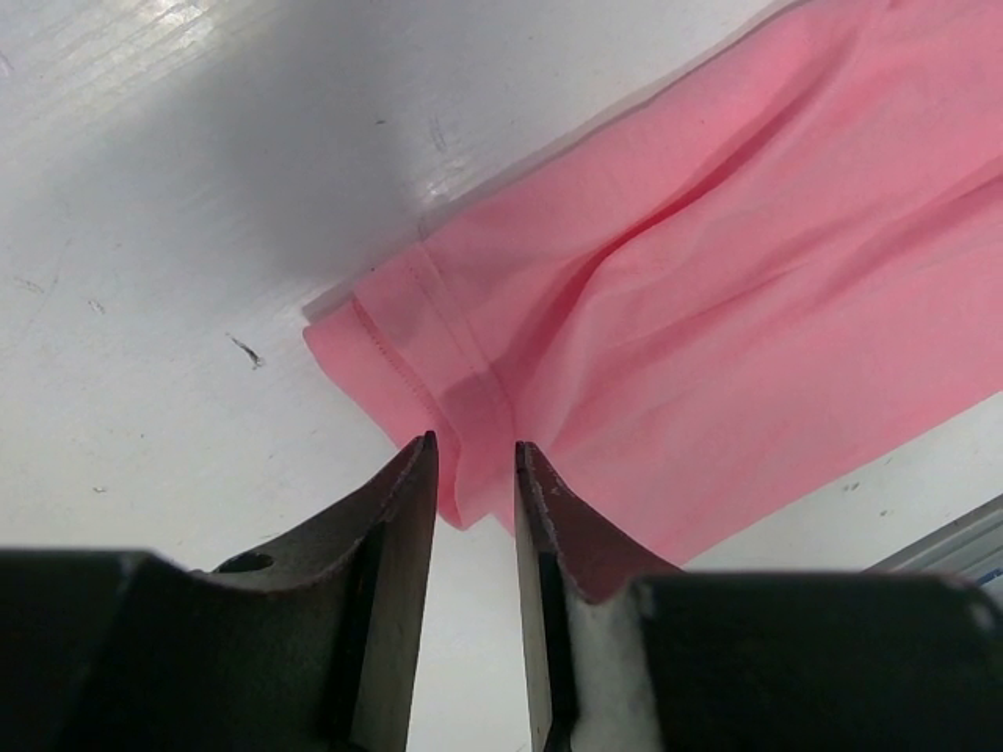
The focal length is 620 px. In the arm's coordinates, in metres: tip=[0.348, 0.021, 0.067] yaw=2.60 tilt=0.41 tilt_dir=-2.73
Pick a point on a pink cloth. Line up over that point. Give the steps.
Pink cloth: at (732, 298)
Spot straight below the gripper: (442, 353)
Error right in the image ≈ 0.102 m
Error up in the image ≈ 0.007 m
Image right, in the arm's axes = (cos(yaw), sin(yaw)) = (cos(2.60), sin(2.60)) = (-0.857, 0.516)
Image up, in the arm's axes = (-sin(yaw), cos(yaw)) = (-0.516, -0.857)
Move = error right · image right + error up · image up = 0.102 · (-0.857, 0.516) + 0.007 · (-0.516, -0.857) = (-0.091, 0.047) m
Target = tip + move = (0.348, 0.021) + (-0.091, 0.047) = (0.257, 0.068) m
Distance to move = √((-0.091)² + 0.047²) = 0.102 m
Lined up before moving (within 0.02 m)? 0.102 ≥ 0.02, so no
